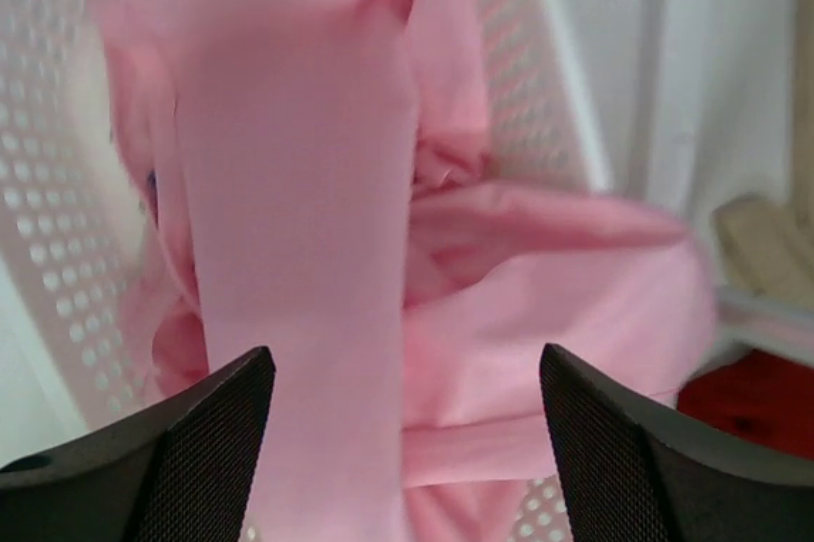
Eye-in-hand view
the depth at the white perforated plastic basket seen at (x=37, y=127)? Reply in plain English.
It's about 9.3 inches away.
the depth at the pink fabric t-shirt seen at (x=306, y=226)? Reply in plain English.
It's about 9.2 inches away.
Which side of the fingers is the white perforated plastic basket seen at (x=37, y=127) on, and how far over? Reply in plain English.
Best guess: 6.2 inches left.
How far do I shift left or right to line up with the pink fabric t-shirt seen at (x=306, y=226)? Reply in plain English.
Looks like 1.6 inches left.
